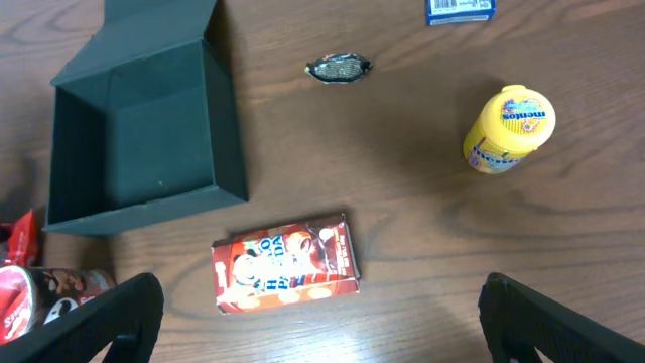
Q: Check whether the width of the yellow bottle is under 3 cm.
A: no
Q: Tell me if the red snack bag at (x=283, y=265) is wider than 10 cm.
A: no
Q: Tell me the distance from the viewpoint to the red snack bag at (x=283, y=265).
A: roughly 32 cm
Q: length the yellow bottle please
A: roughly 9 cm
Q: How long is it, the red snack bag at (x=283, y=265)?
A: roughly 14 cm
